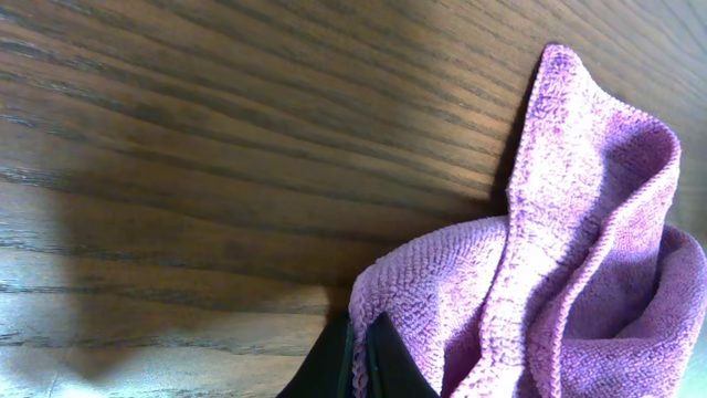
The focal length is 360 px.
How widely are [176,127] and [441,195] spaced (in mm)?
87

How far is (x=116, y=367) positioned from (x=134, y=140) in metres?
0.054

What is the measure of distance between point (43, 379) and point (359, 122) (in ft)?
0.317

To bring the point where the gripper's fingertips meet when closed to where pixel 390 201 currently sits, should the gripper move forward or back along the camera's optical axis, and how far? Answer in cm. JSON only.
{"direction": "forward", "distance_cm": 2.2}

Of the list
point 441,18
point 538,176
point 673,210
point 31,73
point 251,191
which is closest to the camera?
point 31,73

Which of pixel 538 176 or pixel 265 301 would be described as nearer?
pixel 265 301

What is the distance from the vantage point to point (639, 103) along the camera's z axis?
192 mm

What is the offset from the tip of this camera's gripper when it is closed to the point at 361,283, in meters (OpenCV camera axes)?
(0.003, -0.011, 0.000)

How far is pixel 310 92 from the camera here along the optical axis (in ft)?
0.316

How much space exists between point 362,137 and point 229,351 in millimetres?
71

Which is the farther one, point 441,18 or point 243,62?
point 441,18

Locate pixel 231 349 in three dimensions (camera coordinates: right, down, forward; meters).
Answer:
(-0.034, 0.041, 0.098)

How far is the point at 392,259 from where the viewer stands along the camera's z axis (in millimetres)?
101

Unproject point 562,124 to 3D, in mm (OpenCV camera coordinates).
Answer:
(86, -31, 147)

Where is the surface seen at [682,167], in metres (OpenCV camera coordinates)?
(0.220, -0.022, 0.240)

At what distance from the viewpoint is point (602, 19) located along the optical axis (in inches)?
6.32

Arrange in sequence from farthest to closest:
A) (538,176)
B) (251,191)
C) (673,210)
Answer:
(673,210), (538,176), (251,191)

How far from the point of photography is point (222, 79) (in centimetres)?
8.4

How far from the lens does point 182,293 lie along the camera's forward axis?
0.089 metres

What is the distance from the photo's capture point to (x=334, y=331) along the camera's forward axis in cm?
7.9

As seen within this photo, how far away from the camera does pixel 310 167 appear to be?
100 millimetres

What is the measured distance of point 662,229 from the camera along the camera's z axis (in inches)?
6.65

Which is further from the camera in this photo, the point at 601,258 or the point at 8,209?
the point at 601,258

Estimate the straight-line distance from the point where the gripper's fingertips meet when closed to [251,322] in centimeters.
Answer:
2.8

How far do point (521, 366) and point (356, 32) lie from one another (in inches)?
4.97

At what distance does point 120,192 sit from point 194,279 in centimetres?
2.7

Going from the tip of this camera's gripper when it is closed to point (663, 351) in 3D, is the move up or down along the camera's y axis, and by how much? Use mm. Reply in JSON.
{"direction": "down", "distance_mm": 24}
